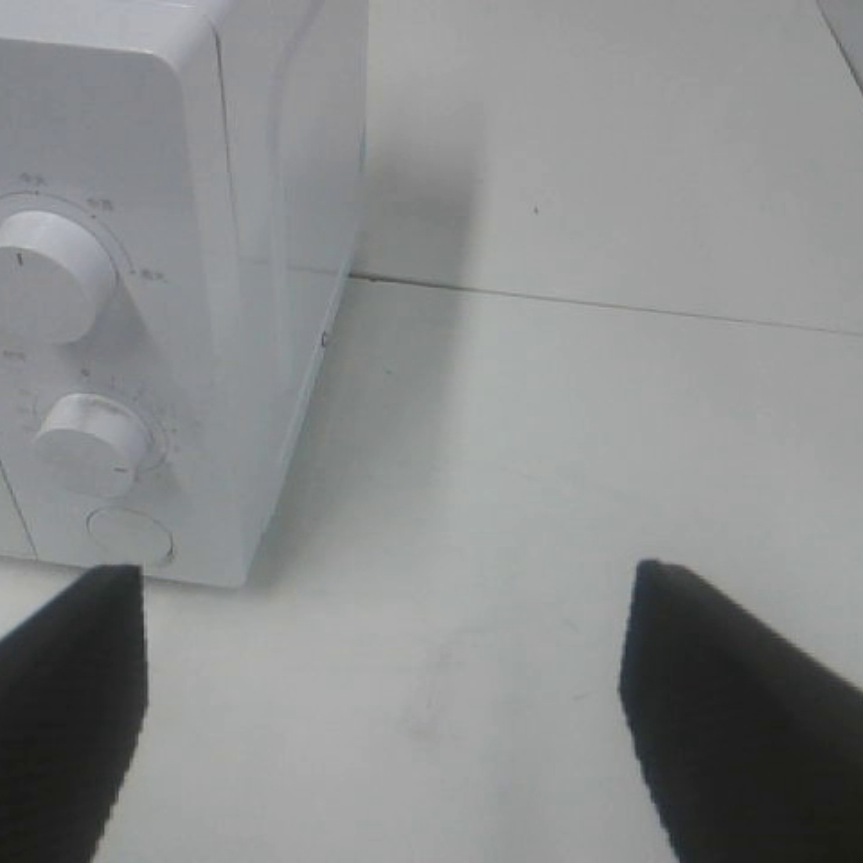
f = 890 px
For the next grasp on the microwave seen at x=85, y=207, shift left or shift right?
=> left
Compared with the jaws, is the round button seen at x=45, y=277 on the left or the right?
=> left
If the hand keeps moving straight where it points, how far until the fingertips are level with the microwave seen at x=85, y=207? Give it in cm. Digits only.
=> 17.1
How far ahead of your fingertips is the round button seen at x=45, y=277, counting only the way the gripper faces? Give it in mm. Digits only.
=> 162
